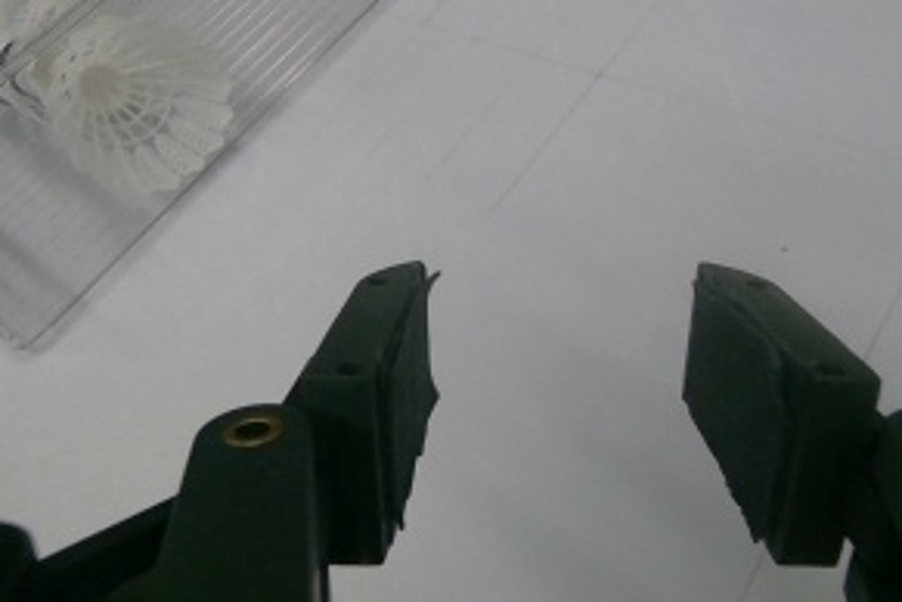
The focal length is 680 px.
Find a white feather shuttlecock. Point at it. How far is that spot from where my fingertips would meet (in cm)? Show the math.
Where the fingertips would meet: at (560, 340), depth ≈ 11.2 cm
White feather shuttlecock: at (141, 60), depth ≈ 26.4 cm
Ahead = object depth − fingertip depth = 26.4 − 11.2 = 15.2 cm
Right of the fingertips ≈ -15.3 cm
Down from the fingertips ≈ -10.1 cm
Straight-line distance = √(ahead² + right² + down²) = √(15.2² + (-15.3)² + (-10.1)²) = 23.8 cm
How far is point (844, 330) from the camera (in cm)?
17.8
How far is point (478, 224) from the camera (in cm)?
22.5
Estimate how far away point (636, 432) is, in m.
0.18
